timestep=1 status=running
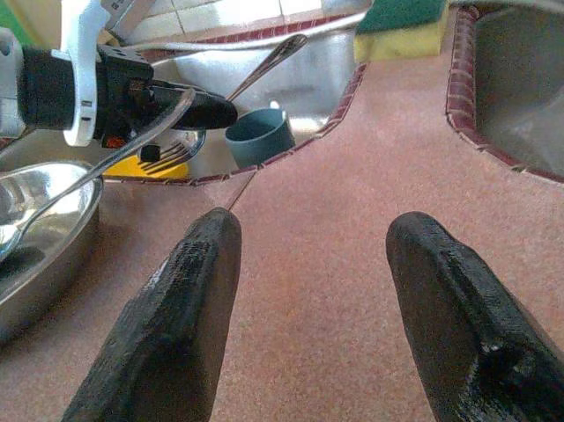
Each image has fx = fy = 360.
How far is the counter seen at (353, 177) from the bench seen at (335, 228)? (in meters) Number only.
0.038

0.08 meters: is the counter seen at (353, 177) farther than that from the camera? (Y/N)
Y

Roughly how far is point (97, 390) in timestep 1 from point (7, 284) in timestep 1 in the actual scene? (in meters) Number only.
0.187

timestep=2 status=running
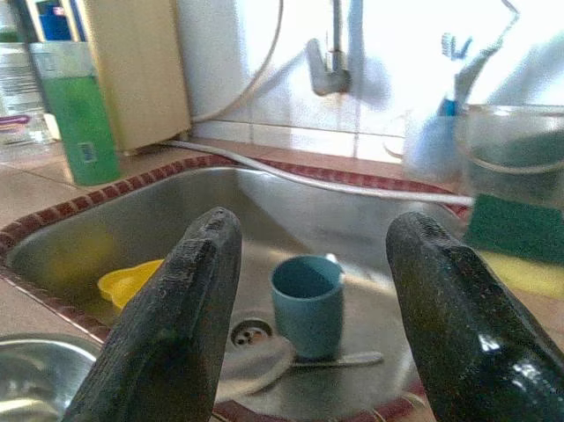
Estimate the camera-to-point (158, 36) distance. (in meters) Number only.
0.546

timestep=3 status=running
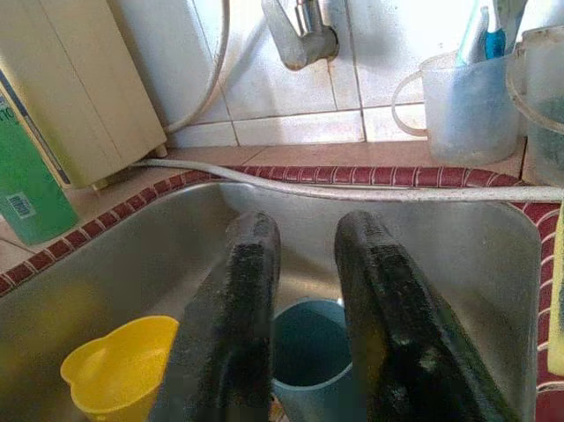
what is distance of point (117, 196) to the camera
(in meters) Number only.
0.446

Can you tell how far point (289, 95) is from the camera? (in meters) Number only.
0.414

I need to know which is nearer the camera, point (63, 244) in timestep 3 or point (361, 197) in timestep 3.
point (361, 197) in timestep 3

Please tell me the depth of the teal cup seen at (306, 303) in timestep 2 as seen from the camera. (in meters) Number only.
0.343

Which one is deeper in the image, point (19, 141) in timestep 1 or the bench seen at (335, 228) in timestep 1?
point (19, 141) in timestep 1

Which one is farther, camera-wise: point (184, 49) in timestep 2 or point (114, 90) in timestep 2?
point (184, 49) in timestep 2

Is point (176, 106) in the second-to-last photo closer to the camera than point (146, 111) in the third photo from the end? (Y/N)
N

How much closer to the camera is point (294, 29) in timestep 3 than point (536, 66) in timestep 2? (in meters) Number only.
0.079

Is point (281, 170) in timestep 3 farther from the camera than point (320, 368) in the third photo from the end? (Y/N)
Y

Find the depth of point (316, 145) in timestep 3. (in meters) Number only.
0.419

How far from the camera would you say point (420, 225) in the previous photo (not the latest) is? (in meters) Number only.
0.089

